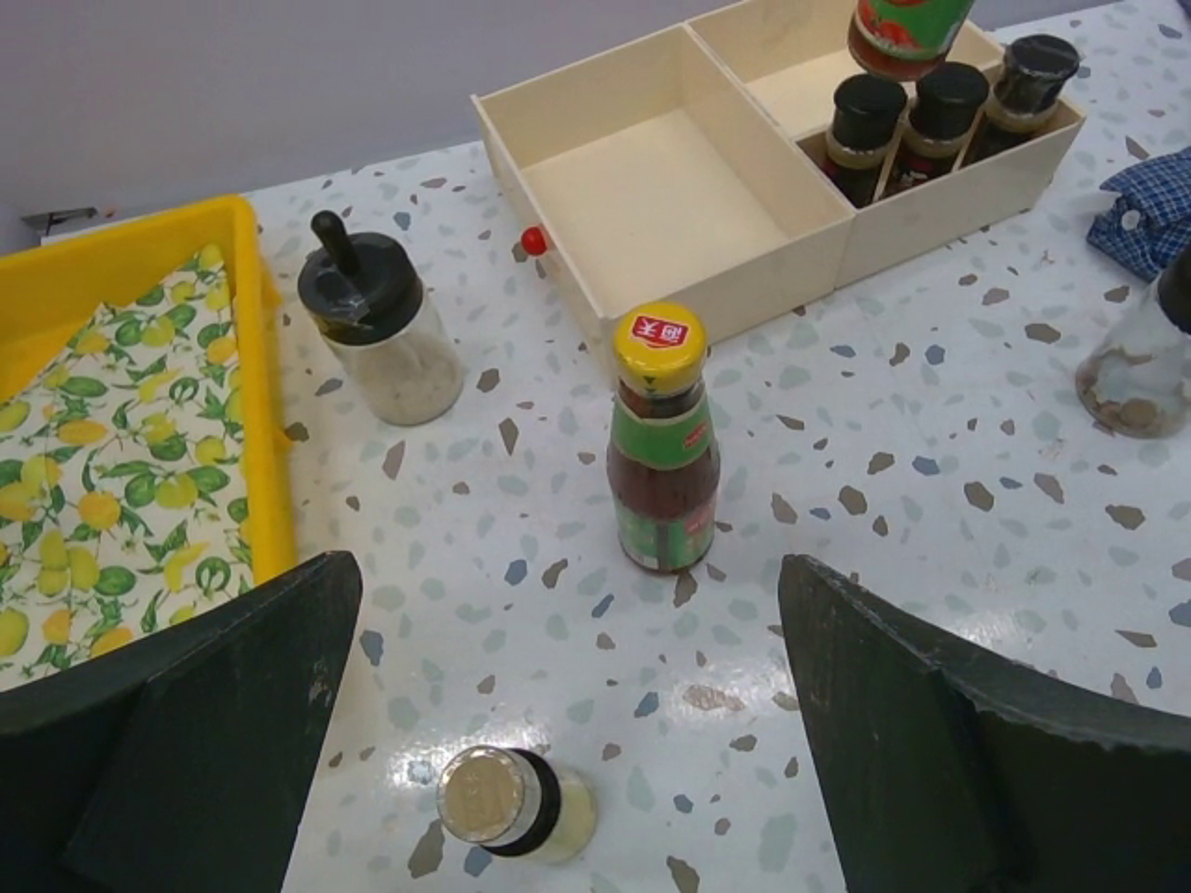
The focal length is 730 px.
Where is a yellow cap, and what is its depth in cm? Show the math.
Location: (659, 343)
Edges: (660, 302), (660, 395)
Apparent span = 395 - 302 = 93 px
Actual span ≈ 3.3 cm
Depth = focal length · actual span / apparent span = 730 · 3.3 / 93 = 25.9 cm
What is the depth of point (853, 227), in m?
0.435
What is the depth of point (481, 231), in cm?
54.6
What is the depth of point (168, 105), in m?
0.554
